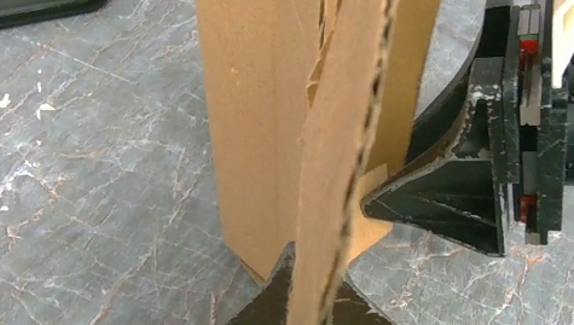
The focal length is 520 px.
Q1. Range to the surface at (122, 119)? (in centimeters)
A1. 33.9 cm.

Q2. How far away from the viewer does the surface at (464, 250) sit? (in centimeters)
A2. 32.1 cm.

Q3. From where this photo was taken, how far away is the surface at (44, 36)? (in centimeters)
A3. 36.6 cm.

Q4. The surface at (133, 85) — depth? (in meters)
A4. 0.355 m.

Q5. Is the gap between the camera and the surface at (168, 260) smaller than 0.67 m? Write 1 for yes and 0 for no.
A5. 1

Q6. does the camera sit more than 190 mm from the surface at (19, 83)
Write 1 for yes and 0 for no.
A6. 1

